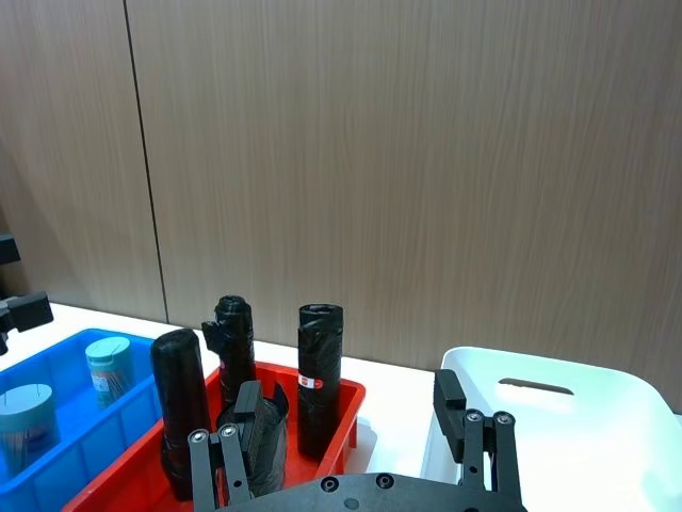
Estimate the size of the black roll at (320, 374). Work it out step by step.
True span ≈ 16.4 cm
Endpoints: (319, 458), (321, 304)
Span in the image = √((321 − 319)² + (458 − 304)²) = 154 px
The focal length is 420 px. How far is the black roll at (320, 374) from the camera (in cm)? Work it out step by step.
Depth = focal length × true span / span in the image = 420 × 16.4 / 154 = 44.7 cm
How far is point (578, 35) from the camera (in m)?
0.439
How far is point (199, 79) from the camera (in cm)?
59.0
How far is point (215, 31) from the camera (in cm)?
56.3
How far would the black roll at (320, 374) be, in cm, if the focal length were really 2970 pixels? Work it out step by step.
Depth = focal length × true span / span in the image = 2970 × 16.4 / 154 = 316.3 cm
